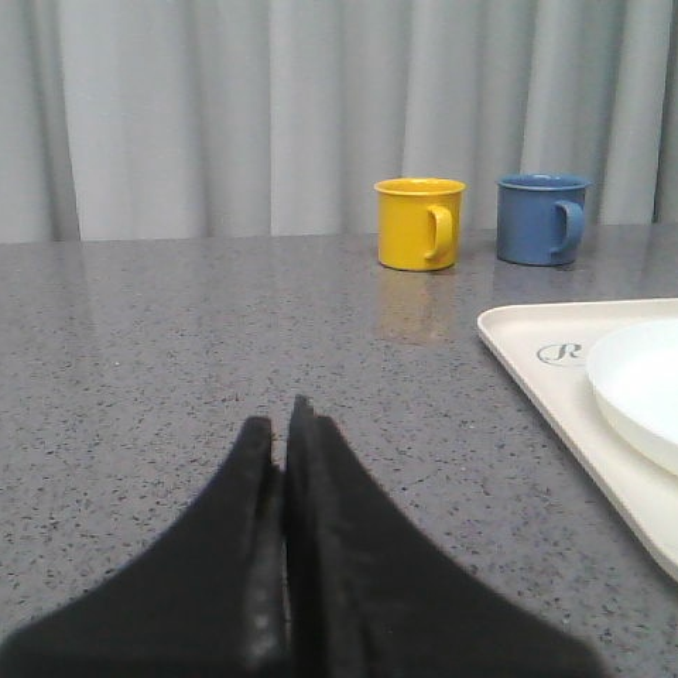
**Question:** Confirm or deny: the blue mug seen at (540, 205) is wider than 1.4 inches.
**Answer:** Yes

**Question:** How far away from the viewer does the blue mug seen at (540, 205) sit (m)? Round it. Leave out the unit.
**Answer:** 0.56

